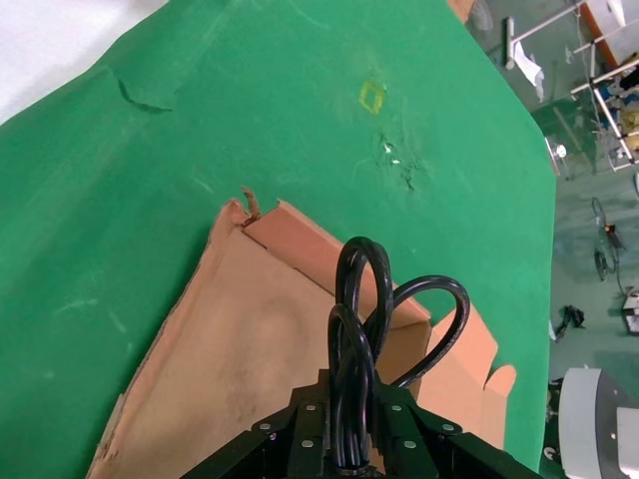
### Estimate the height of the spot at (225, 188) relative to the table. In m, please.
0.000 m

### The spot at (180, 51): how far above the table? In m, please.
0.030 m

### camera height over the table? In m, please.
0.270 m

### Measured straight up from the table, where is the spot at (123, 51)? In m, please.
0.021 m

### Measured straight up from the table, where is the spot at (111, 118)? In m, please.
0.022 m

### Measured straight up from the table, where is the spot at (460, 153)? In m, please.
0.000 m

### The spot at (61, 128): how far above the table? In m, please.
0.019 m

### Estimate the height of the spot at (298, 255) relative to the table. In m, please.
0.019 m

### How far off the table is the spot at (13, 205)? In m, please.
0.015 m

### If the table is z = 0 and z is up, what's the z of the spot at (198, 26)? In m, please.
0.030 m

